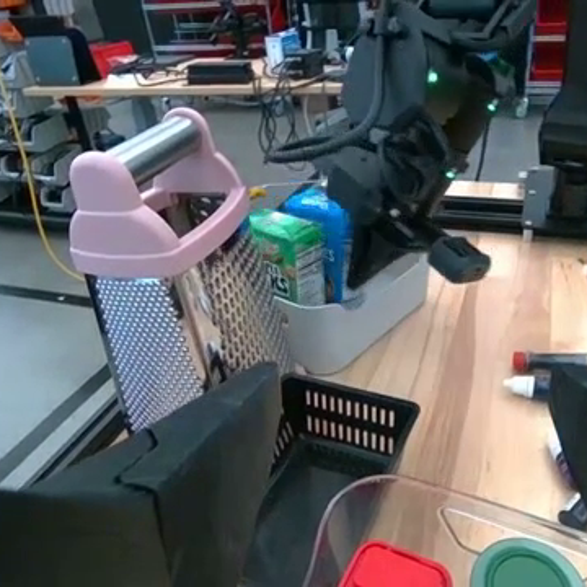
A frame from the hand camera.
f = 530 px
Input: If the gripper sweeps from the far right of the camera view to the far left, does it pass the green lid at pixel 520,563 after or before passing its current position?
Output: Before.
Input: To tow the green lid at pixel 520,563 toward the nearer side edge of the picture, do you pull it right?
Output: Yes.
